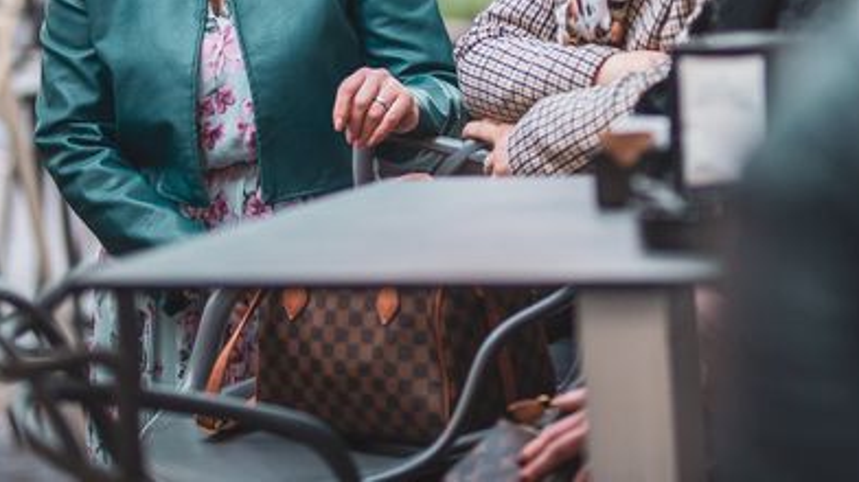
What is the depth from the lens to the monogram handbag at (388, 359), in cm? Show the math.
Edge pixels: (209, 378), (556, 376)
Real span across the line of sight: about 39.9 cm
Apparent span = sqrt((556 - 209)^2 + (378 - 376)^2) = 347 px
Focal length: about 3790 px
Depth = focal length * real span / apparent span = 3790 * 39.9 / 347 = 435.8 cm
